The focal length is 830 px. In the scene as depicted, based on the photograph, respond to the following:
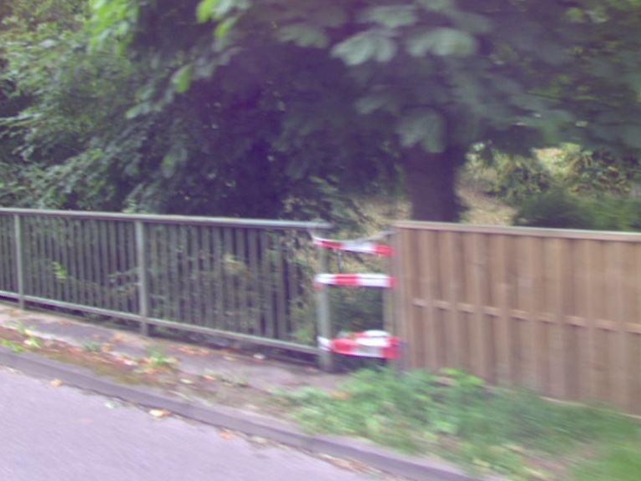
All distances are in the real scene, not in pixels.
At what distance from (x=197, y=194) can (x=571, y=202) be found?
12.4 ft

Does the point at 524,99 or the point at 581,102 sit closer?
the point at 524,99

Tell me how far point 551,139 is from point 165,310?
15739 millimetres

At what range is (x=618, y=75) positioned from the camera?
6011 mm

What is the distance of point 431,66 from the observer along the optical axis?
4.77 metres

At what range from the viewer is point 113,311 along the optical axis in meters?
17.2

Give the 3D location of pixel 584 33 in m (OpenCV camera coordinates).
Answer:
(1.78, -1.35, 5.52)

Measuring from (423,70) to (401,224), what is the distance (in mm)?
1601

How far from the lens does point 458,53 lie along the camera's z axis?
4.40 m

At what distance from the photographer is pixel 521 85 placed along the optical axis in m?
5.10

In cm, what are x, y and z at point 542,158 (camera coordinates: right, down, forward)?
(175, -63, 653)

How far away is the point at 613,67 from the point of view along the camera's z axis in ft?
19.5

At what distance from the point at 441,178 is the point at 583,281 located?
6.40ft

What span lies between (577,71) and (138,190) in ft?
15.1

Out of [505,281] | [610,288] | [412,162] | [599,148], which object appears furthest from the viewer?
[412,162]

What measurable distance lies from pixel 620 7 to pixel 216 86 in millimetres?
3737

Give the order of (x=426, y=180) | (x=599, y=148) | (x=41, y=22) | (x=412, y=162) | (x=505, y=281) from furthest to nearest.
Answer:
(x=41, y=22)
(x=412, y=162)
(x=426, y=180)
(x=599, y=148)
(x=505, y=281)

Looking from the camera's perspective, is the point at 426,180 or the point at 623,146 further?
the point at 426,180

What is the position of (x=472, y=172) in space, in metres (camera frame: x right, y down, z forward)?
(1.18, -0.52, 6.45)

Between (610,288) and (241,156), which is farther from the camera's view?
(241,156)

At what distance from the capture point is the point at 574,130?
575 cm

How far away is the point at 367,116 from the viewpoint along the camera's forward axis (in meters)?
5.92

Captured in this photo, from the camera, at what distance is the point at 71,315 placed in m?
16.7
